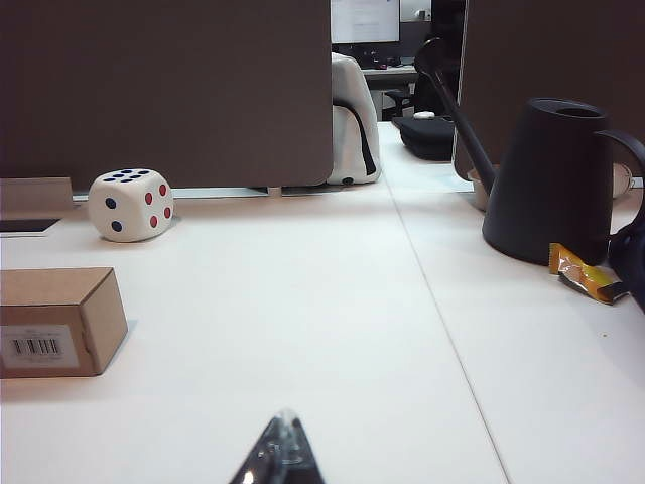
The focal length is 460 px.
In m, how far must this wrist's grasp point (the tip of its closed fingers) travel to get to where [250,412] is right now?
0.253

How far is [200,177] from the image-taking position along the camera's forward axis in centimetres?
76.0

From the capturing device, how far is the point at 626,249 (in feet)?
1.602

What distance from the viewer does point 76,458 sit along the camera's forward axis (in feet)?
0.972

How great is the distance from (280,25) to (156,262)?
375 mm

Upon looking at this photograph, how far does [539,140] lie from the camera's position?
50.4 centimetres

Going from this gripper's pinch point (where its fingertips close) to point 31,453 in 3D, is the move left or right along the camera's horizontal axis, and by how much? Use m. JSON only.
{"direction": "left", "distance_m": 0.186}

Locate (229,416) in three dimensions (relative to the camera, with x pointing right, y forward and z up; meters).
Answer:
(-0.070, 0.326, -0.125)

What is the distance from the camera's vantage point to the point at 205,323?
0.436 m

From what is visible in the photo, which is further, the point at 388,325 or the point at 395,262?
the point at 395,262

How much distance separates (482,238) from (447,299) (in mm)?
170

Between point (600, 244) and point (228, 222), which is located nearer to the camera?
point (600, 244)

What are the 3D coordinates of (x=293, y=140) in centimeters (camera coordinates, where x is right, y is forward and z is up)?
(-5.5, 73.3, 16.0)

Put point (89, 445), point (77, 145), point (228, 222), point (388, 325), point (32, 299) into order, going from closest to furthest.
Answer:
point (89, 445) → point (32, 299) → point (388, 325) → point (228, 222) → point (77, 145)

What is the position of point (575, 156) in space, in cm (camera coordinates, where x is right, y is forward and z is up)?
(26.2, 48.8, 8.9)

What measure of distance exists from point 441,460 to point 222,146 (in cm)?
58.4

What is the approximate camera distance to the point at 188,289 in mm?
494

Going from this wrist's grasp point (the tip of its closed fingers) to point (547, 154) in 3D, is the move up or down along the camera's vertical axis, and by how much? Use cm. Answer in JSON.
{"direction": "up", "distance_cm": 13.0}

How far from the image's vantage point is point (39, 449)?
0.304 m

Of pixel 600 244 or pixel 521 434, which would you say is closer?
pixel 521 434

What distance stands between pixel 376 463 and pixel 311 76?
0.560m

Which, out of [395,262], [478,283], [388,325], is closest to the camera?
[388,325]

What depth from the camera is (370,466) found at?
0.286 meters

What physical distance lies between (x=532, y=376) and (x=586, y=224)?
0.228 metres

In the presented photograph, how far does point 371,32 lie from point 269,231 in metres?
3.334

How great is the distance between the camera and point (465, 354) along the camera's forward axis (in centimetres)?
38.4

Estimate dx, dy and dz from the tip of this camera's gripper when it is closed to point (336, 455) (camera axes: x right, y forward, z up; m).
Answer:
(0.014, 0.199, -0.100)
